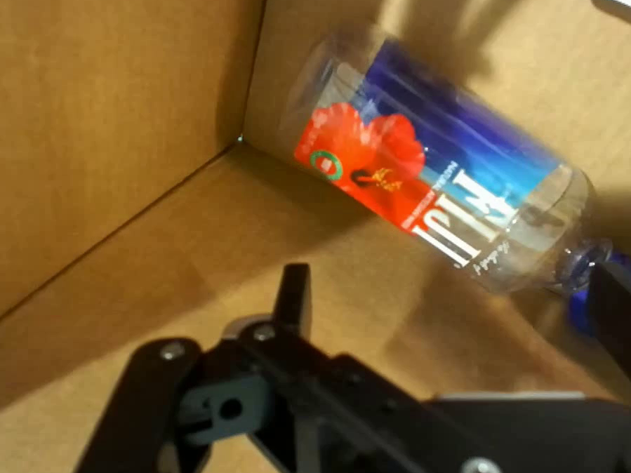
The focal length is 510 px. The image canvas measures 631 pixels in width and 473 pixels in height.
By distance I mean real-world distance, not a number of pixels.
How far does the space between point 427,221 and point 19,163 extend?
151 millimetres

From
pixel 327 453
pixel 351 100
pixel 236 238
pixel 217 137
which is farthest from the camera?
pixel 217 137

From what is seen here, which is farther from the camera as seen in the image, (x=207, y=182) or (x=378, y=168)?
(x=207, y=182)

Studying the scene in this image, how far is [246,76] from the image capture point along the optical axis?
27.7 centimetres

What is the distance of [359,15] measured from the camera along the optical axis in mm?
245

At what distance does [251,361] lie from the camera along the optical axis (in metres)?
0.110

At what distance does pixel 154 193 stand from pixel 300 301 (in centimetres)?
13.7

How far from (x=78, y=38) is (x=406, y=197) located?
0.131 metres

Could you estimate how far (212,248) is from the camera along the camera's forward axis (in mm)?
234

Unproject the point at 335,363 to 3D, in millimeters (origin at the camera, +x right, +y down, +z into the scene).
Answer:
(4, 24, 96)

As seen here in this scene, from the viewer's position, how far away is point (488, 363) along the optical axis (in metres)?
0.215

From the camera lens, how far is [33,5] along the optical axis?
14.1 centimetres

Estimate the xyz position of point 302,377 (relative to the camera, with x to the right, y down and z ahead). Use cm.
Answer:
(-0.2, 2.5, 9.3)

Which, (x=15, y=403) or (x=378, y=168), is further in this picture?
(x=378, y=168)

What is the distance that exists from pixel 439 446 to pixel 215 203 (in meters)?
0.203

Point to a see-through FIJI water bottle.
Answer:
[424, 168]

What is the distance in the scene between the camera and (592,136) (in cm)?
23.4

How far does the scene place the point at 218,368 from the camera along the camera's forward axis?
0.113 metres
